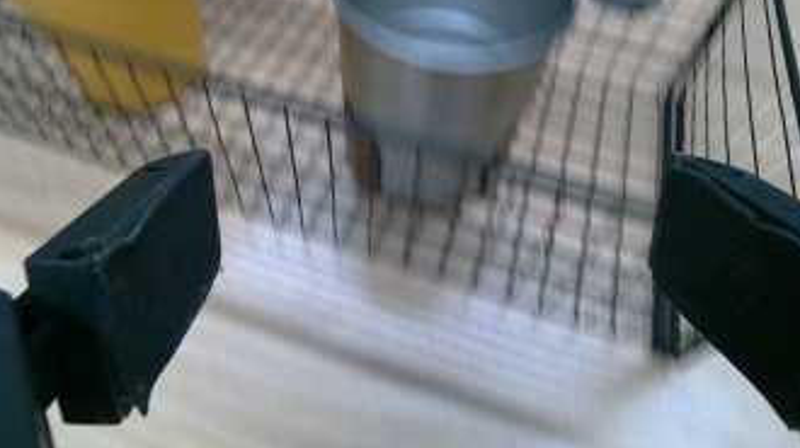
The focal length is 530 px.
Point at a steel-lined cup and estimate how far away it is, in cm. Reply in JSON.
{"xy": [456, 1], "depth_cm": 21.2}
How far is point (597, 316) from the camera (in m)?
0.191
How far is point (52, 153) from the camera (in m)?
0.227
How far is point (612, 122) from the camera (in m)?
0.250
